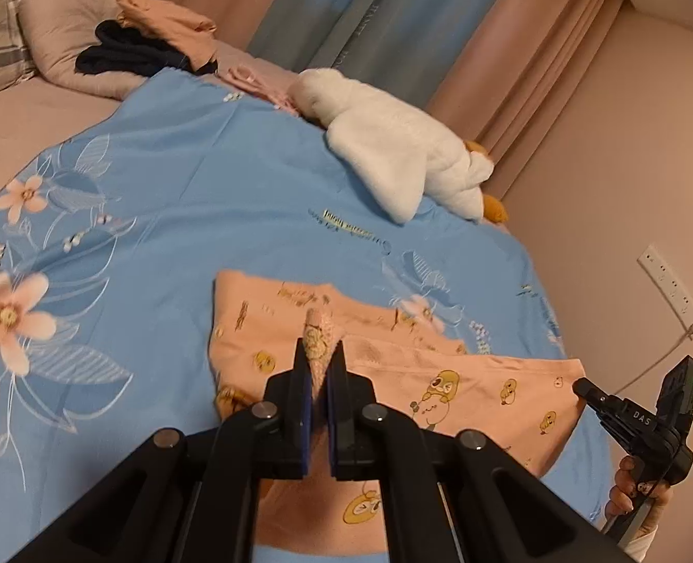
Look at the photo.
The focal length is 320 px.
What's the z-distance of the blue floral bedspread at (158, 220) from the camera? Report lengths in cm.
That's 29.9 cm.
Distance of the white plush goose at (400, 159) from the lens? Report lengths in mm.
Maybe 616 mm.
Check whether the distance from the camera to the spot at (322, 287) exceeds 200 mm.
Yep.
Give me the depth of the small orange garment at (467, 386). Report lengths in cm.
19.7 cm.
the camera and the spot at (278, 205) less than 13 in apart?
Nope.
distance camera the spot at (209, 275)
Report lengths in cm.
The camera is 31.5 cm from the spot at (209, 275).
